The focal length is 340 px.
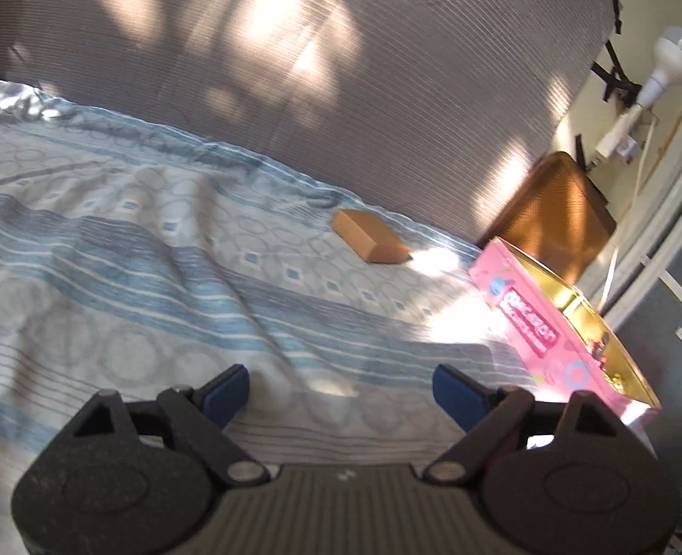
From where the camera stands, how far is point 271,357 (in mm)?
171

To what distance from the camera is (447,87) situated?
349mm

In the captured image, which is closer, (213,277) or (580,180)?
(213,277)

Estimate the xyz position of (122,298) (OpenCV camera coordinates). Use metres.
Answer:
(-0.112, 0.010, 0.149)

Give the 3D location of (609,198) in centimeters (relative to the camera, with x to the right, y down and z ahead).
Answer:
(55.9, -17.1, 53.6)

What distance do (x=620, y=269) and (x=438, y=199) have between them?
54.3cm

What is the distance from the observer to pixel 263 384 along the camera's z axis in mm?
157

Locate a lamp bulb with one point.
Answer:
[673,52]

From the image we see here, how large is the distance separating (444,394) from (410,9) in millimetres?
371

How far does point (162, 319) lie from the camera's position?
154 millimetres

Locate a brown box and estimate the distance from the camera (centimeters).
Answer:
(370, 240), 33.1 centimeters

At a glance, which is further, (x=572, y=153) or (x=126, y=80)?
(x=572, y=153)

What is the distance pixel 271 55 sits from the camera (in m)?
0.293

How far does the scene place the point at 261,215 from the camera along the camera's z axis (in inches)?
11.87

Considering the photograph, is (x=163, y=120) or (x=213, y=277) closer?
(x=213, y=277)

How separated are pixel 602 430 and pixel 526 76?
45.5cm

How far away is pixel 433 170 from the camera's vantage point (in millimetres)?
421

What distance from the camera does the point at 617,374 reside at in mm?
439

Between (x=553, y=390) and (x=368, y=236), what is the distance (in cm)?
25.4

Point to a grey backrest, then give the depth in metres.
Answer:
(338,89), 0.332 metres
